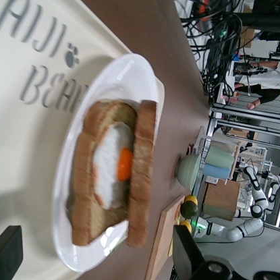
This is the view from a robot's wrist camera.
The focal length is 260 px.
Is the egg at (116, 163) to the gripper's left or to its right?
right
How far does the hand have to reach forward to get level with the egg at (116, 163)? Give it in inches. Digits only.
3.7
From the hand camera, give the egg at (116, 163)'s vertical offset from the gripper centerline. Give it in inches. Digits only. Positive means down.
-0.9
